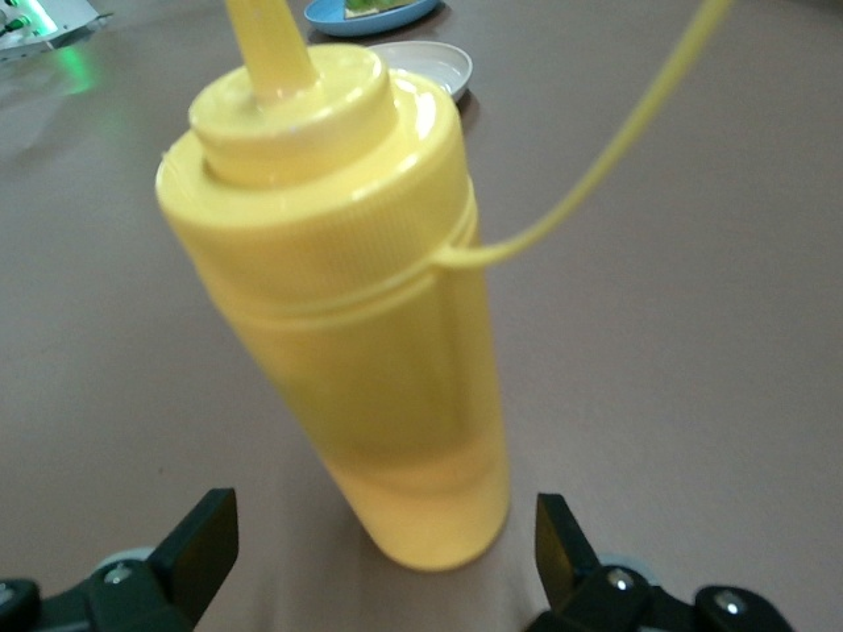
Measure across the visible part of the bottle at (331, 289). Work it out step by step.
True size ≈ 5.6 cm
Opposite edges: (242, 340), (476, 208)
Apparent size = √((476 - 242)² + (340 - 208)²) = 269 px
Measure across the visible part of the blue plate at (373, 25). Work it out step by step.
True size ≈ 15.2 cm
Opposite edges: (307, 18), (418, 18)
Apparent size = 418 - 307 = 111 px
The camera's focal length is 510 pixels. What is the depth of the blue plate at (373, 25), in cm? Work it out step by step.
Distance from the camera = focal length × true size / apparent size = 510 × 15.2 / 111 = 69.8 cm
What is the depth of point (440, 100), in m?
0.095
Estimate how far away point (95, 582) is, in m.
0.102
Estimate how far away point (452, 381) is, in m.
0.124
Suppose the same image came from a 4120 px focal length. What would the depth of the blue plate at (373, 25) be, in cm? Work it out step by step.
Distance from the camera = focal length × true size / apparent size = 4120 × 15.2 / 111 = 564.2 cm
